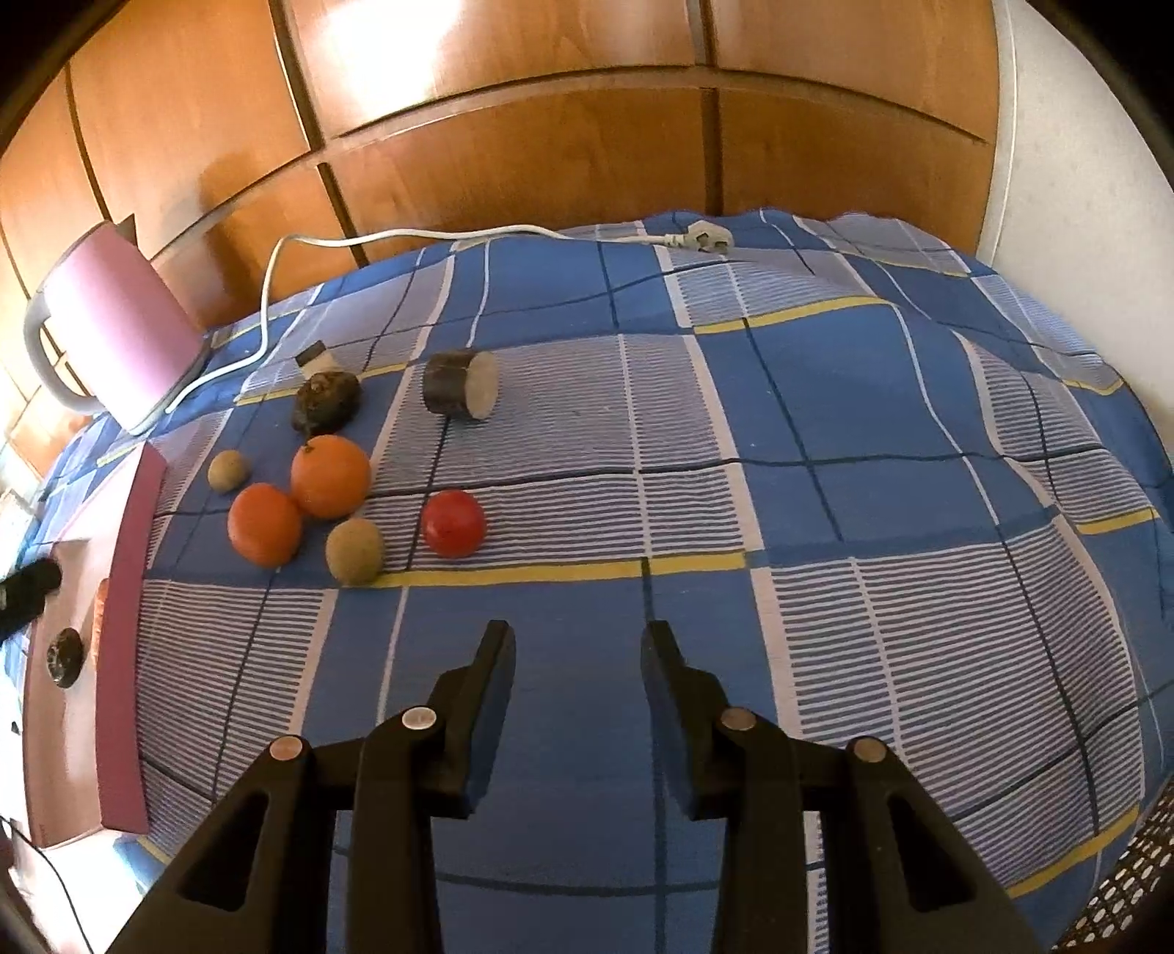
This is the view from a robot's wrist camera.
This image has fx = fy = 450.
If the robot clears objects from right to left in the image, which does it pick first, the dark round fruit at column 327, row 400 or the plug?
the plug
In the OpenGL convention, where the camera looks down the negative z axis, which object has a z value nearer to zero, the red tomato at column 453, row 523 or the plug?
the red tomato
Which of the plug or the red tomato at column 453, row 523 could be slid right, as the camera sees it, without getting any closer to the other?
the plug
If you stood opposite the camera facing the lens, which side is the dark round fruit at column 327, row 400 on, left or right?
right
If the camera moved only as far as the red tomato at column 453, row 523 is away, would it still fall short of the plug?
yes
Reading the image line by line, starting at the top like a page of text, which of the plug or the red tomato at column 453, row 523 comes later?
the red tomato
